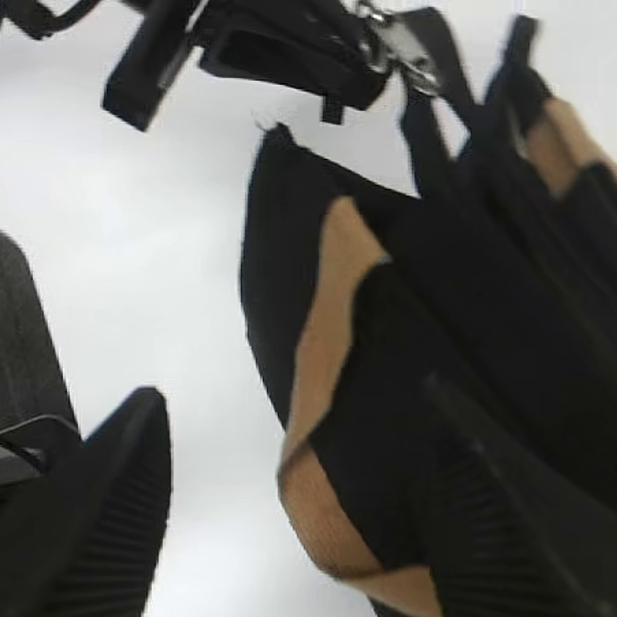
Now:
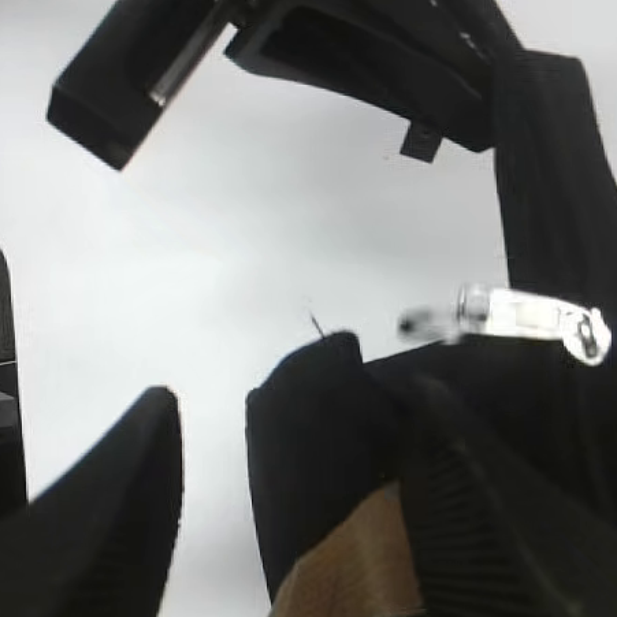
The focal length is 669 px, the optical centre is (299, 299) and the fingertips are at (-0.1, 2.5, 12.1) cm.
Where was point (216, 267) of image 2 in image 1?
[198, 234]
